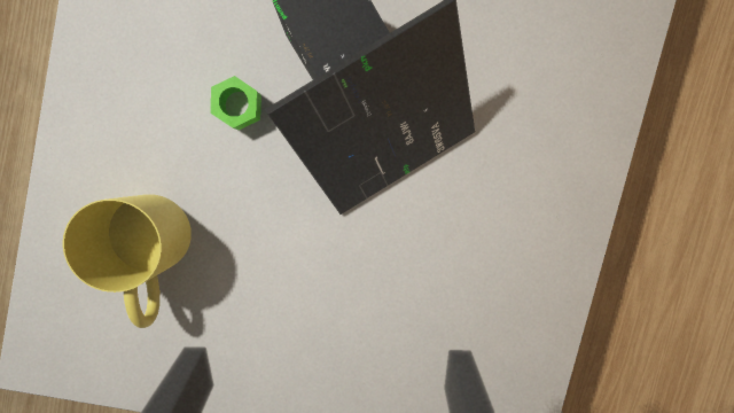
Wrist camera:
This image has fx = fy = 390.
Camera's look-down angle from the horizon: 83 degrees
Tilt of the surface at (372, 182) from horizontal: 46 degrees
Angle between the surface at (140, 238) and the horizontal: 0 degrees
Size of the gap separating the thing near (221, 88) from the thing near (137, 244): 3 in
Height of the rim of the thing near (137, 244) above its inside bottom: 2 in
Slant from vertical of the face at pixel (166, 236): 0 degrees
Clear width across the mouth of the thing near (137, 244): 3 in
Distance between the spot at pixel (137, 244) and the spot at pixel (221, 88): 6 in
